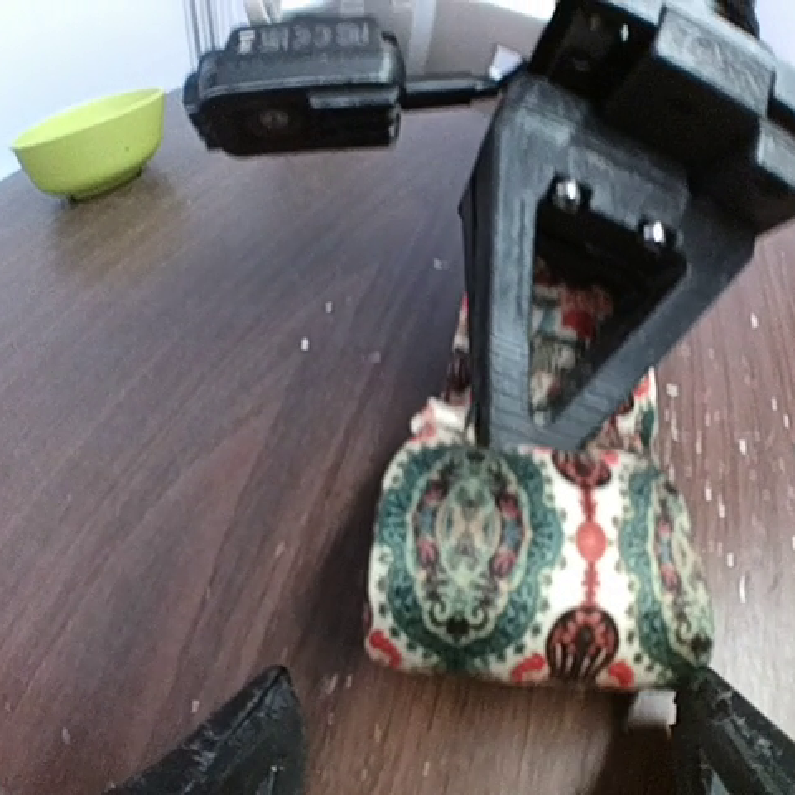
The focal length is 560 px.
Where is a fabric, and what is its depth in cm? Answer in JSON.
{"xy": [532, 563], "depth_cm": 9.0}
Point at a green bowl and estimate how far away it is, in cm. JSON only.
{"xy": [88, 149], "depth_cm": 24.8}
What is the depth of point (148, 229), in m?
0.24
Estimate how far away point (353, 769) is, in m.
0.09
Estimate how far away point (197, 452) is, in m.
0.14
